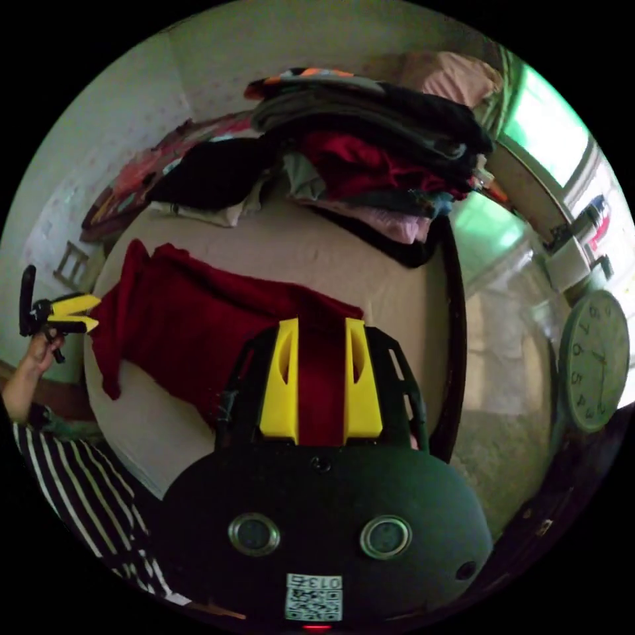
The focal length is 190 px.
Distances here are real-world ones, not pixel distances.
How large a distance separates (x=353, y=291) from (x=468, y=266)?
28.2cm

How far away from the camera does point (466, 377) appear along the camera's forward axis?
262 millimetres

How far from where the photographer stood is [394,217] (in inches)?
14.65

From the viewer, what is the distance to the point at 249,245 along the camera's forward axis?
1.387 ft

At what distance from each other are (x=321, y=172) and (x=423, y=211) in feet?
0.748

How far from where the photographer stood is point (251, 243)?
1.396 ft

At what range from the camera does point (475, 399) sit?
0.248 meters

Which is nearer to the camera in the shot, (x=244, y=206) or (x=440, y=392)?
(x=440, y=392)

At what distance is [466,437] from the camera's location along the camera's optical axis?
22.8 cm

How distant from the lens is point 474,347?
10.96 inches

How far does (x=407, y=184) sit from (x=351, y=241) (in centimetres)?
18.4

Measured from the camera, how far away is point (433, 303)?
367 mm

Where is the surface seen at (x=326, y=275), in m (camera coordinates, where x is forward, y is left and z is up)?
(0.391, -0.016, 0.103)

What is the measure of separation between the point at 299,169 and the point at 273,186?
0.248 m

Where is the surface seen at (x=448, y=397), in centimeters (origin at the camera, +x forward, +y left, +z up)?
(29.0, -24.8, -14.3)

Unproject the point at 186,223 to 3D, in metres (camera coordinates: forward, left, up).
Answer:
(0.470, 0.438, 0.328)

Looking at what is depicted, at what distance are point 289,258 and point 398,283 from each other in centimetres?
25.1

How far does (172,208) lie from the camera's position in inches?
18.10

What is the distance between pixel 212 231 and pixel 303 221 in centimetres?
26.6
